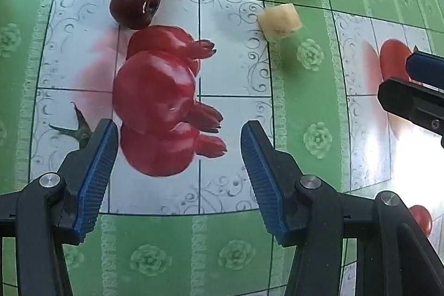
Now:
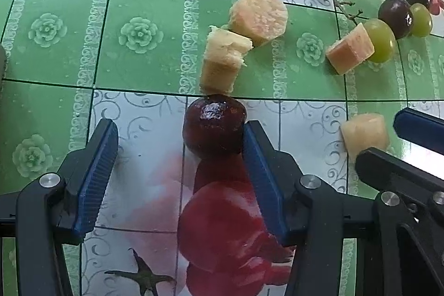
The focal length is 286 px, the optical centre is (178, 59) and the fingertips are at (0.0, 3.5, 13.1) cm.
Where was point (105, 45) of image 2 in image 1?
out of view
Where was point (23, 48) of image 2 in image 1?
out of view
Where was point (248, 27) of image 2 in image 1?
out of view
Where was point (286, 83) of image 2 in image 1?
out of view
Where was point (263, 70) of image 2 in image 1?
out of view
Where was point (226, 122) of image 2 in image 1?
out of view
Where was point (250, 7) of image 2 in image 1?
out of view
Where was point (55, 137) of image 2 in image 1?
[24, 23]
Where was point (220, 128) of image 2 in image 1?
[138, 0]
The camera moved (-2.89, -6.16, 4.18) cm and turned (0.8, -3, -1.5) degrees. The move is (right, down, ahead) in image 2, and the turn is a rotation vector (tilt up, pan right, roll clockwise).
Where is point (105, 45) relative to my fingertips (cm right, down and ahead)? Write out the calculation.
Same point in image 1: out of view, so can't triangulate
Estimated depth ~ 14.4 cm
Right of the camera = (x - centre x) * depth / focal length = (105 - 178) * 14.4 / 286 = -3.7 cm
Down from the camera = (y - centre y) * depth / focal length = (45 - 59) * 14.4 / 286 = -0.7 cm
From the fingertips = (right, down, depth) - fingertips = (-3.7, -0.7, 14.4) - (0.0, 3.5, 13.1) = (-3.7, -4.2, 1.3) cm
Is that point where the fingertips would close? no
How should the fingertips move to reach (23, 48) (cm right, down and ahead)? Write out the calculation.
Same point in image 1: out of view, so can't triangulate
Estimated depth ~ 13.9 cm
Right of the camera ~ -8.4 cm
Down from the camera ~ -0.6 cm
From the fingertips = (right, down, depth) - fingertips = (-8.4, -0.6, 13.9) - (0.0, 3.5, 13.1) = (-8.4, -4.1, 0.8) cm
Is that point where the fingertips would close? no
